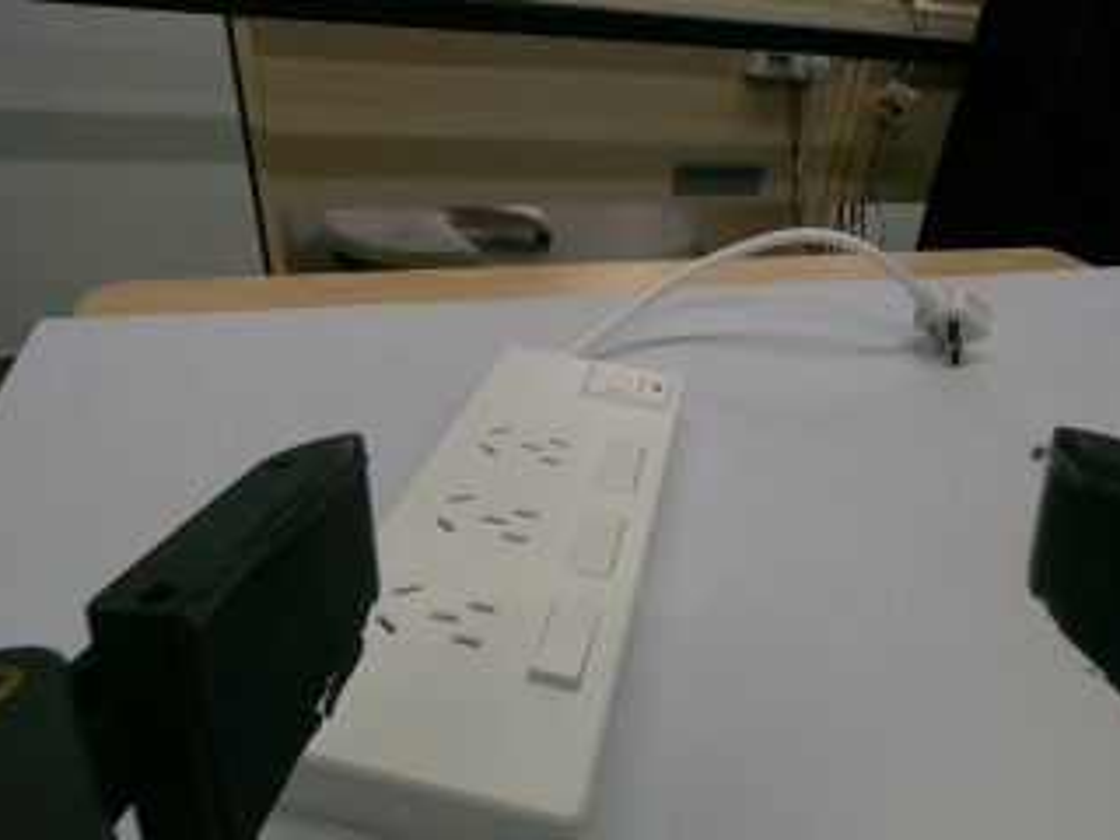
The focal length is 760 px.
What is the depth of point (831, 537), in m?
0.303
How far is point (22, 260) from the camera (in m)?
1.200
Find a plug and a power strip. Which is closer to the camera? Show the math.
Plug: at (950, 316), depth ≈ 43.4 cm
Power strip: at (456, 747), depth ≈ 18.3 cm
Depths: 18.3 < 43.4
Closer: power strip
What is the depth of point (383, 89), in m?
1.283
